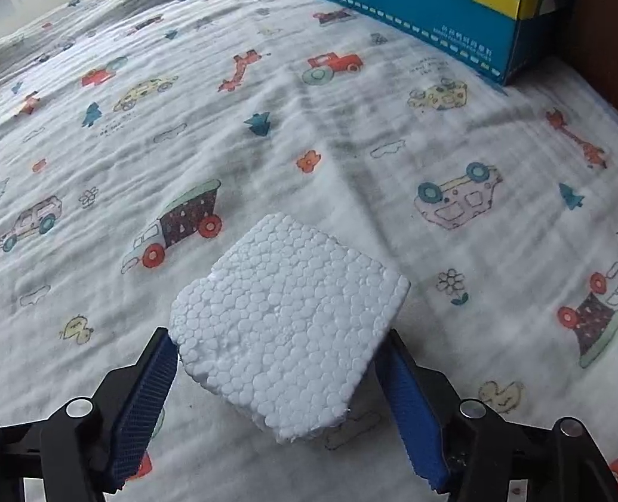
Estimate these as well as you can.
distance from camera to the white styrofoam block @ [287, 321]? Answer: 109 mm
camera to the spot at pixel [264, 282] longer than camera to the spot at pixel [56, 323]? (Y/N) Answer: N
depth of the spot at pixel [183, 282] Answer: 150 mm
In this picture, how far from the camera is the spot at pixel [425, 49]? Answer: 230 mm
